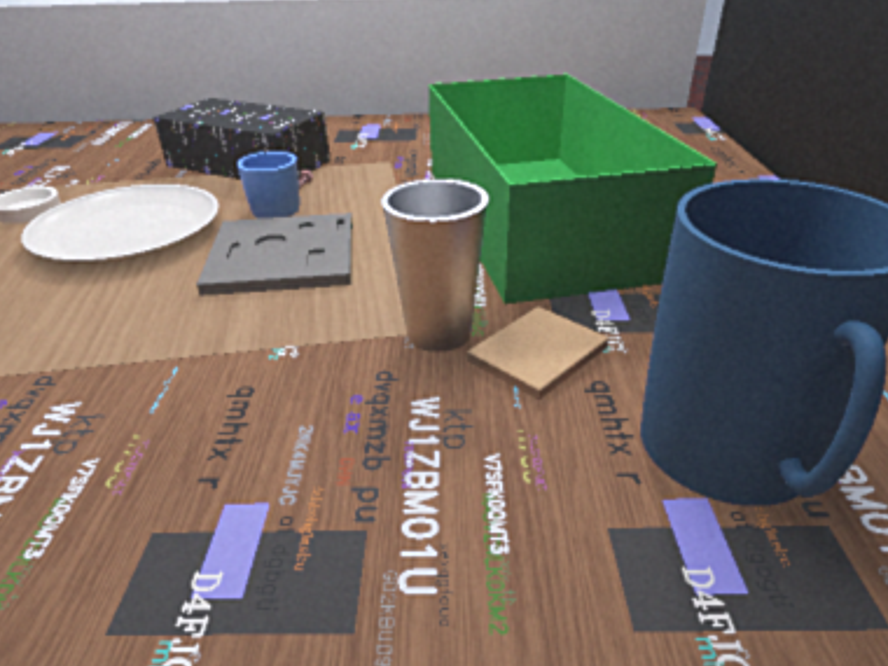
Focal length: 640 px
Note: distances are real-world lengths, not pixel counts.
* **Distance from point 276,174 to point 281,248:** 9.5 centimeters
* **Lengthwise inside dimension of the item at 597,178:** 29.2 centimeters
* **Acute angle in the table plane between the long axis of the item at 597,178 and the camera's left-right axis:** 78 degrees
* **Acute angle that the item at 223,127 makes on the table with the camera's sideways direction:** 27 degrees
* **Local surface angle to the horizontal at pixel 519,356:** 0 degrees
